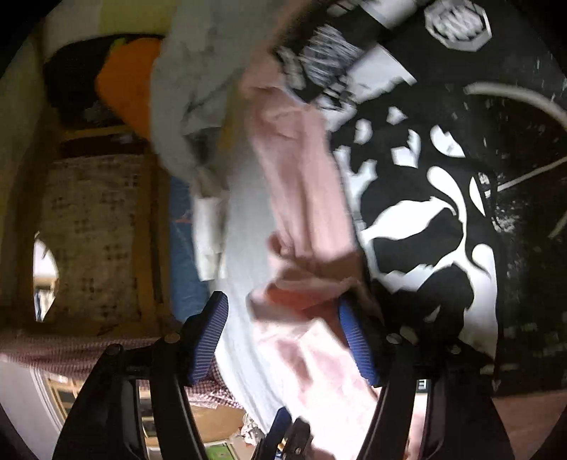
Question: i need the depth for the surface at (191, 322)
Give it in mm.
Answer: Roughly 86 mm.

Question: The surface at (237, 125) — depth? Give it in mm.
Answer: Maybe 223 mm.

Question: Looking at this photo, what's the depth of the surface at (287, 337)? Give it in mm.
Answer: Looks like 109 mm.

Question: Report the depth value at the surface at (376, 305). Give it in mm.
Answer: That's 84 mm.

